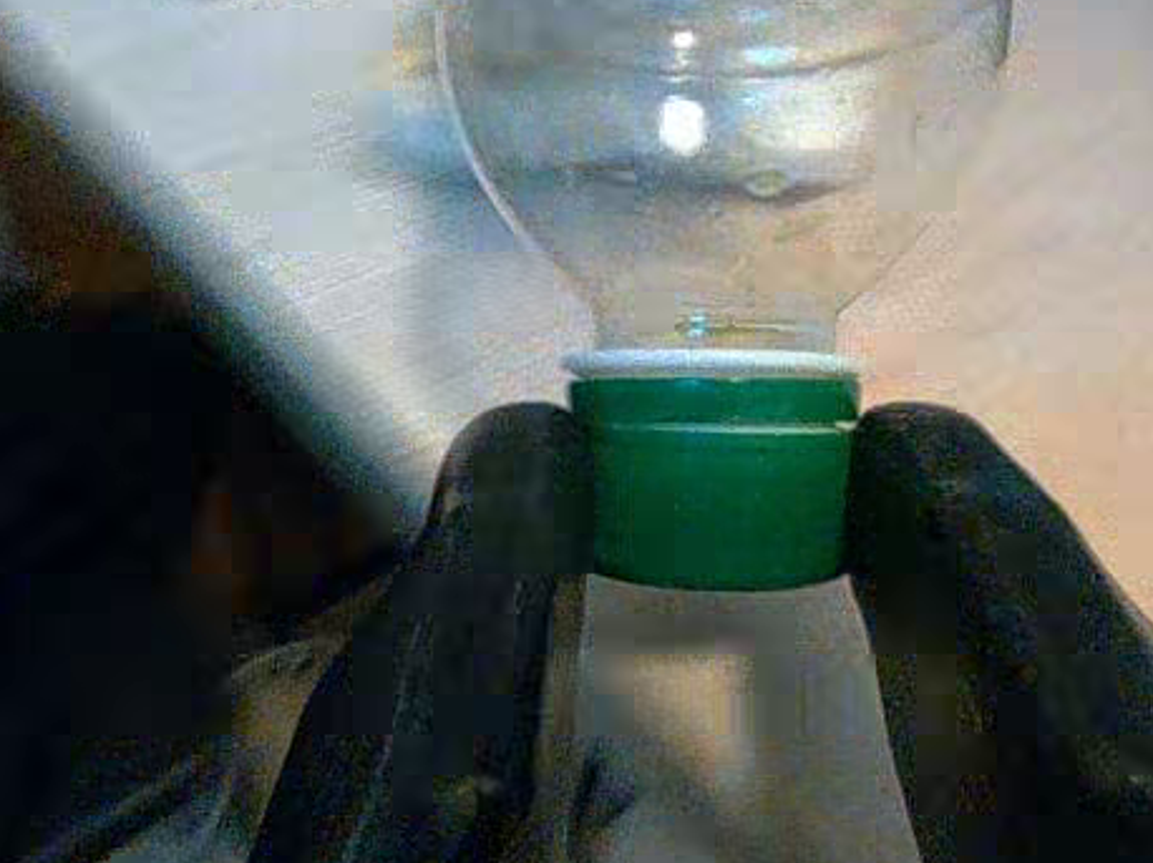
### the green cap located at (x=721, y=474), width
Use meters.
About 0.023 metres across.

